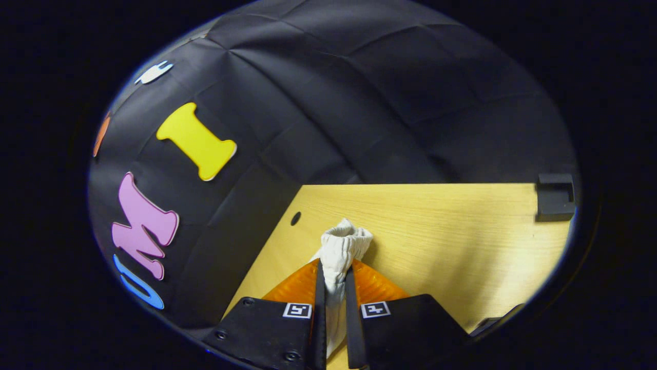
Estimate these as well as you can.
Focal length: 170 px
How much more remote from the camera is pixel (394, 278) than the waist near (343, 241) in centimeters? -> 3.1
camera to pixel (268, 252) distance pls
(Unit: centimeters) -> 52.7
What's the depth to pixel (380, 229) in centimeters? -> 23.2
